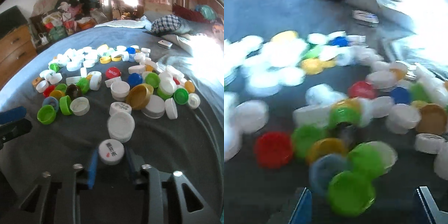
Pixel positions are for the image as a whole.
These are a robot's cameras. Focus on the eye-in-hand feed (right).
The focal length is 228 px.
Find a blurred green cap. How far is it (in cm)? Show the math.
Position in the image: (351, 193)
Edges: (341, 172), (360, 214)
Size in the image = sqrt((360 - 341)**2 + (214 - 172)**2) = 46 px
Actual size ~ 3.1 cm
Distance = focal length * actual size / size in the image = 228 * 3.1 / 46 = 15.4 cm
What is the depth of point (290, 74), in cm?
26.1
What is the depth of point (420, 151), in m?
0.22
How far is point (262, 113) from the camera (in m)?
0.19
